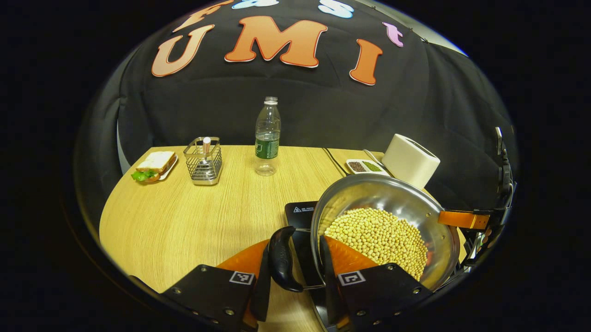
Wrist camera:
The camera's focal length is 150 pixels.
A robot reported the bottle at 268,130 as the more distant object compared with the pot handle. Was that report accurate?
yes
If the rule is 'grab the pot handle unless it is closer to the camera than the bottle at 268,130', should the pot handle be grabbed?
no
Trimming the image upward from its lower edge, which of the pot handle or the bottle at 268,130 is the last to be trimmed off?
the bottle
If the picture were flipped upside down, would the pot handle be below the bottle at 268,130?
no
